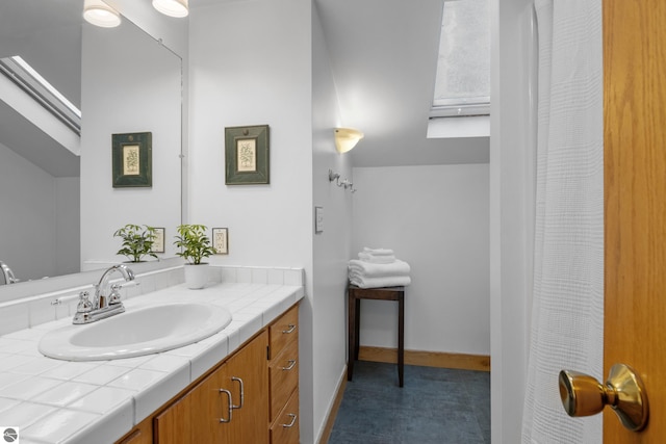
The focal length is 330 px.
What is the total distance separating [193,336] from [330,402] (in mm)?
1436

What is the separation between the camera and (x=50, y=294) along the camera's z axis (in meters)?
1.05

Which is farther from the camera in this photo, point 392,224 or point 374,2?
point 392,224

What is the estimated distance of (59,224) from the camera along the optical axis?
1.13m

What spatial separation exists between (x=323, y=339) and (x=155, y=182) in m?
1.16

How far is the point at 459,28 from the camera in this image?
1924 millimetres

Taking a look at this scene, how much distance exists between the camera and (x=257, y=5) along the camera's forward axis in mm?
1635

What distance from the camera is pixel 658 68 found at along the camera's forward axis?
0.34 meters

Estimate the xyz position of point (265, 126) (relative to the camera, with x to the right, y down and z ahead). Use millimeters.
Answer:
(-327, -466, 1611)

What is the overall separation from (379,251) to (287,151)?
1266mm

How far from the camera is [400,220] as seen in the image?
2.83 meters

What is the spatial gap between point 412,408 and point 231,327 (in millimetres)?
1666

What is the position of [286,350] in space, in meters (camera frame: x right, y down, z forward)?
(-0.20, 0.55, 1.41)

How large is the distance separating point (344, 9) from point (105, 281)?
5.29ft

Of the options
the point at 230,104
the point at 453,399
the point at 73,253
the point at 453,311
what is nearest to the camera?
the point at 73,253

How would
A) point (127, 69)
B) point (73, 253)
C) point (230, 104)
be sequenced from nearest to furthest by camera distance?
point (73, 253)
point (127, 69)
point (230, 104)

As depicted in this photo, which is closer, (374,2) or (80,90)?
(80,90)

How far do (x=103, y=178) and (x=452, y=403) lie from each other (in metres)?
2.35

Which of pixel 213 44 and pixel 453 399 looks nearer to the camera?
pixel 213 44

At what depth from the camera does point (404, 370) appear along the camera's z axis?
2.67 meters

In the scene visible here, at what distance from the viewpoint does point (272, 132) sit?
1622 mm

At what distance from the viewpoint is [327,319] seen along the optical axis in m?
1.89

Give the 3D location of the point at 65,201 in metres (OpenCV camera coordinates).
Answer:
(-0.92, -0.07, 1.14)
